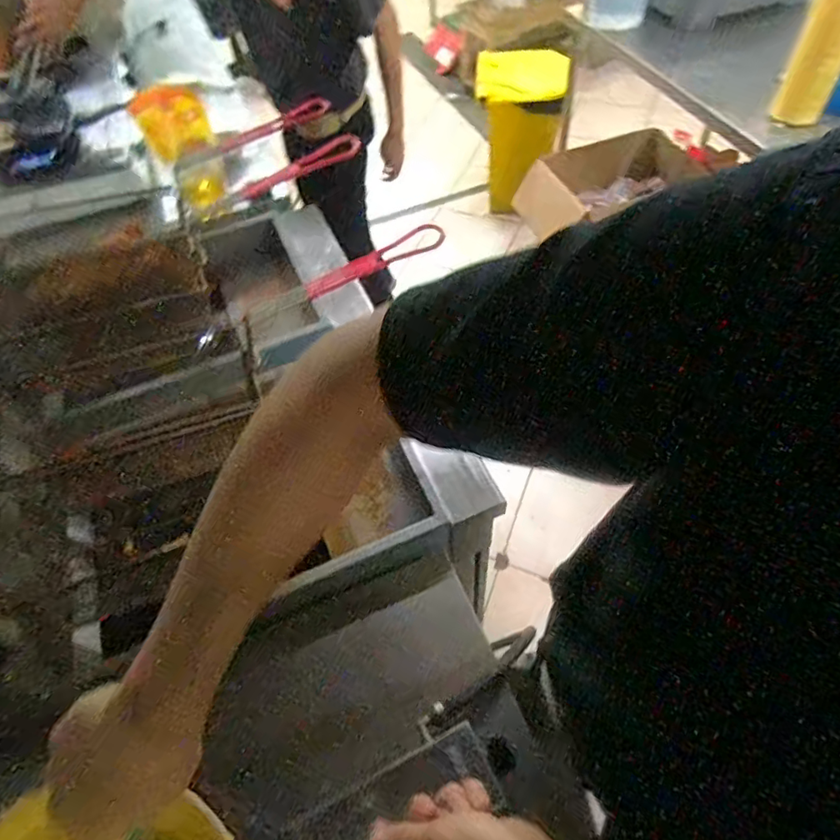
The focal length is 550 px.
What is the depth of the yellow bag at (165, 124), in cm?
118.9
